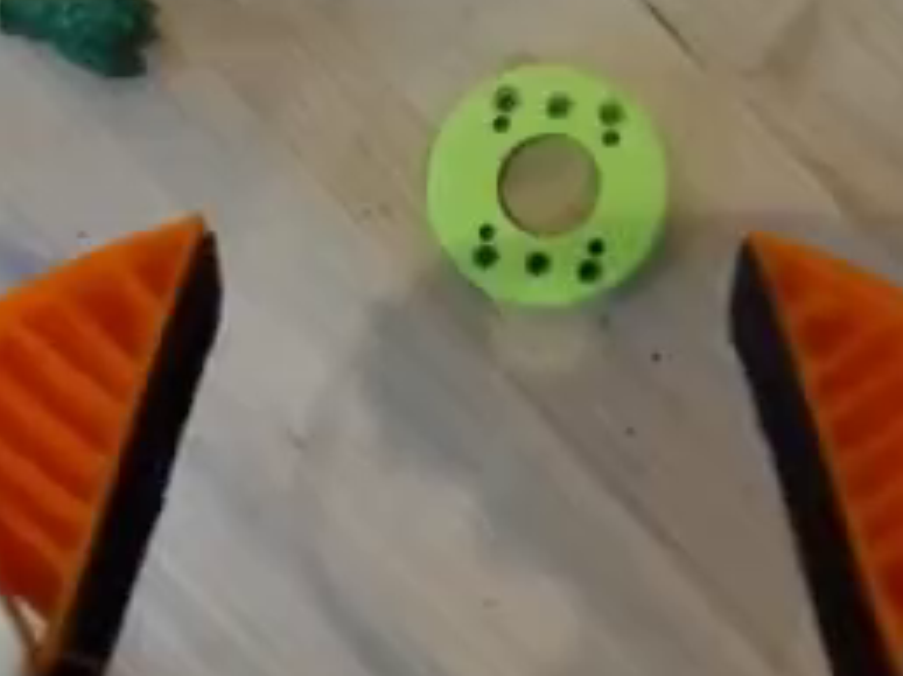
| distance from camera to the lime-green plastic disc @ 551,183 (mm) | 489 |
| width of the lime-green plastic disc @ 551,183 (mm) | 88 |
